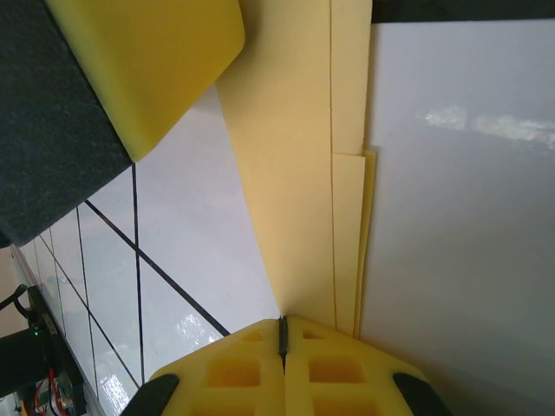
- the paper sheet @ (274,88) sideways distance from gripper: 0.003 m to the left.
- the paper sheet @ (274,88) offset from the gripper tips along pointing direction: 0.019 m.
